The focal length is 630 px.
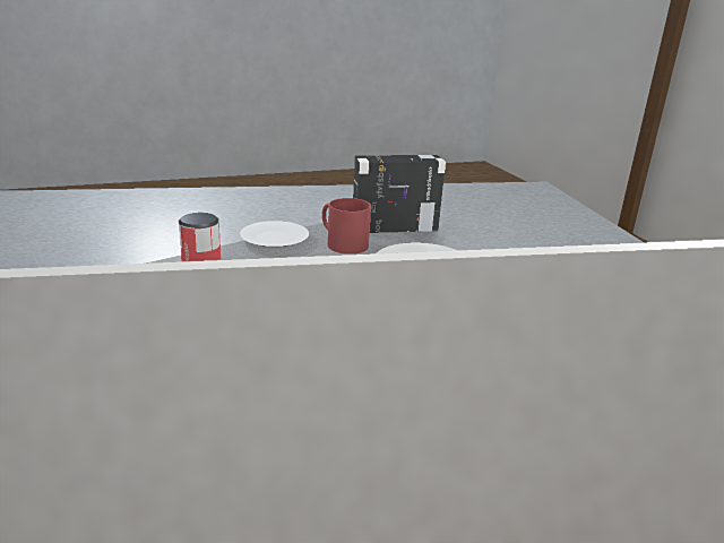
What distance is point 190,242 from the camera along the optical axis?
45.28 inches

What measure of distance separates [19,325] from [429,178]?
0.97m

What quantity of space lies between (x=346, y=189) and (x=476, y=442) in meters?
1.05

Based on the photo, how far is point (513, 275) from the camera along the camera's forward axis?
71.8cm

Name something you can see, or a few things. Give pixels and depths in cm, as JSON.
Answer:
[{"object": "box", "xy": [401, 191], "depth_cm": 141.5}, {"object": "can", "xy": [199, 236], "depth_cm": 114.6}, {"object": "mug", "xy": [347, 225], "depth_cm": 130.0}, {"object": "plate", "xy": [274, 233], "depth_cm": 140.1}]

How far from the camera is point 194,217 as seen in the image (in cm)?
117.0

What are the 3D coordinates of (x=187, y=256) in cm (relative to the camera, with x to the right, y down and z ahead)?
(-32.6, -2.8, 116.5)

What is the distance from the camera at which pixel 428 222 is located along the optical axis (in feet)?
4.79

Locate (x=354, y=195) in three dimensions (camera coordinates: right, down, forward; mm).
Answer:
(-17, -176, 1440)

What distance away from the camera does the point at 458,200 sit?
5.571ft

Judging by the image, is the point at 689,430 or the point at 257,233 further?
the point at 257,233

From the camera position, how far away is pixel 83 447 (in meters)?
0.69

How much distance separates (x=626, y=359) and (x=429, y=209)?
2.337 ft

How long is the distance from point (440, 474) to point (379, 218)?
0.72 meters

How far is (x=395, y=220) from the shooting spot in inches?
56.78

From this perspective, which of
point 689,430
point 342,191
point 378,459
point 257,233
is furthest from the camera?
point 342,191

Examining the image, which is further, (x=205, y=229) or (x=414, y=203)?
(x=414, y=203)

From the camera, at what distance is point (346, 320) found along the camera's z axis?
697 millimetres
